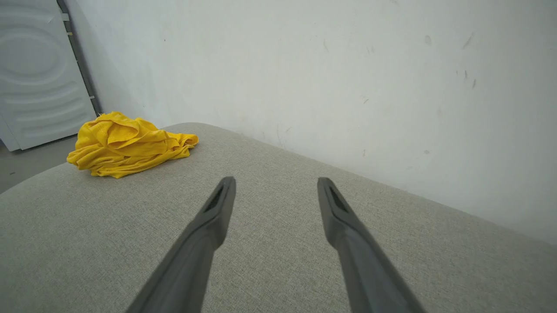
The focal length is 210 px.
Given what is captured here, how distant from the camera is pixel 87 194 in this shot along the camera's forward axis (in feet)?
1.117

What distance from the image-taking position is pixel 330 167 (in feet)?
1.529

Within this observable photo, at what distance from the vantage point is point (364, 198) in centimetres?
36.2

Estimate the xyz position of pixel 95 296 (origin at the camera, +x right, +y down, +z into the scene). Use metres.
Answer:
(-0.190, 0.147, 0.216)

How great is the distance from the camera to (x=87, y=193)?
0.344 metres

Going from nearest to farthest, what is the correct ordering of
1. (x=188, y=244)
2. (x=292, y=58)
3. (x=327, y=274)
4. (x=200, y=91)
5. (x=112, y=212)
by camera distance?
(x=188, y=244), (x=327, y=274), (x=112, y=212), (x=292, y=58), (x=200, y=91)

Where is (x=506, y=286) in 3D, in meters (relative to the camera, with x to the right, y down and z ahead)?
(0.267, 0.152, 0.231)

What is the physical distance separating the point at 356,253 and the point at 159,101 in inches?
45.06

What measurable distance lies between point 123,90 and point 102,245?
1.235 m

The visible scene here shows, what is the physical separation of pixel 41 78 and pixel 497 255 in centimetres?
194.0

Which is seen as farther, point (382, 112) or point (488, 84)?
point (382, 112)

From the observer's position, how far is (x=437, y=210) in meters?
0.361

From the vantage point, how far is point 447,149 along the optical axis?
43.2 centimetres

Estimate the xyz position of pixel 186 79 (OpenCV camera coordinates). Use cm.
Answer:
(-34.8, -29.5, 82.7)

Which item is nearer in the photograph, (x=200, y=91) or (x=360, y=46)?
(x=360, y=46)

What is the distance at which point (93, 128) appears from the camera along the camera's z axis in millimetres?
352

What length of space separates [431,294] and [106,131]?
1.656 feet

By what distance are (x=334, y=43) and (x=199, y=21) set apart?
0.457 metres

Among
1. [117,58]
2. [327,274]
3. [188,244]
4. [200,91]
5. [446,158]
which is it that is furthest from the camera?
[117,58]

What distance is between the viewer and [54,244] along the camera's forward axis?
26.7cm

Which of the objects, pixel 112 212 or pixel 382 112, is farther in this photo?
pixel 382 112

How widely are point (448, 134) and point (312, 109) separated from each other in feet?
0.993

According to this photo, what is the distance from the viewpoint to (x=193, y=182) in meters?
0.362
